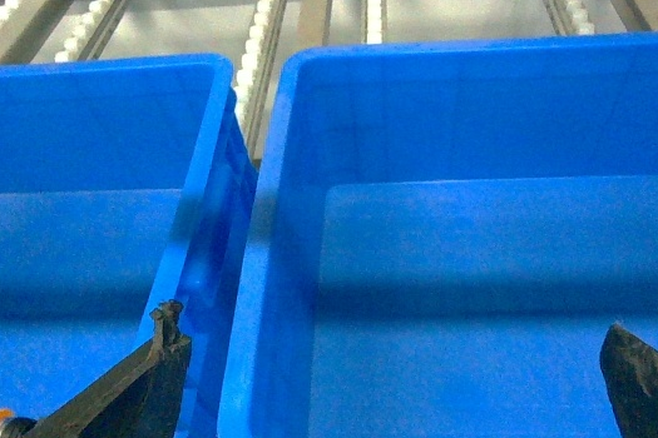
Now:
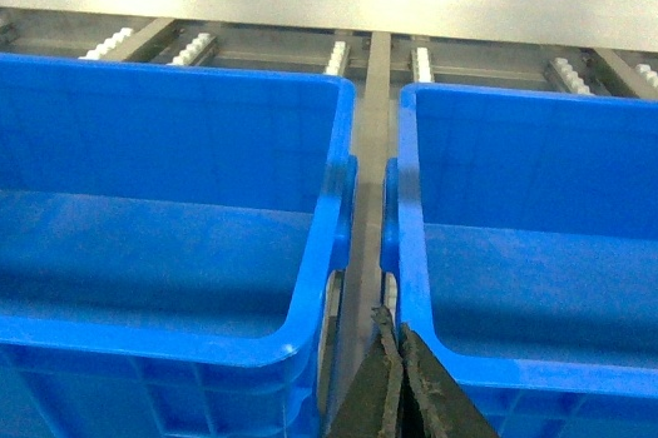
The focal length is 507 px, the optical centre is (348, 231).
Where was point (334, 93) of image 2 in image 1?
[214, 74]
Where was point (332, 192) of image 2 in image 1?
[183, 230]
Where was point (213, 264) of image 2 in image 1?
[137, 260]
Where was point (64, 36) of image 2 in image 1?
out of view
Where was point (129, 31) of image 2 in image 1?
out of view
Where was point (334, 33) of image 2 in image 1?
out of view
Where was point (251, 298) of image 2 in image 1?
hidden
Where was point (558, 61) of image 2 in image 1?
out of view
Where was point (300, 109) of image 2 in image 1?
[185, 94]
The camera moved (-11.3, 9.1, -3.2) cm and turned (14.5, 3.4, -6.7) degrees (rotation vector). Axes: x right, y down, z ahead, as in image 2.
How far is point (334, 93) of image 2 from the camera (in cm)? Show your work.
In image 1: (214, 74)
Lens distortion: small
Without the rotation = (214, 74) rotated by (-14.5, -3.4, 6.7) degrees = (200, 190)
Parallax in x = 200 - 334 = -134 px
Pixels from centre = 200 - 348 = -148 px
Depth = (focal length × move right - pixels from centre × move ahead) / parallax = (507 × (-11.3) - (-148) × (-3.2)) / (-134) = (-5729.1 - 473.6) / (-134) = -6202.7 / (-134) = 46.3 cm
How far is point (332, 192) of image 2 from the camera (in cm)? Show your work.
In image 1: (183, 230)
Lens distortion: small
Without the rotation = (183, 230) rotated by (-14.5, -3.4, 6.7) degrees = (137, 340)
Parallax in x = 137 - 332 = -195 px
Pixels from centre = 137 - 348 = -211 px
Depth = (focal length × move right - pixels from centre × move ahead) / parallax = (507 × (-11.3) - (-211) × (-3.2)) / (-195) = (-5729.1 - 675.2) / (-195) = -6404.3 / (-195) = 32.8 cm
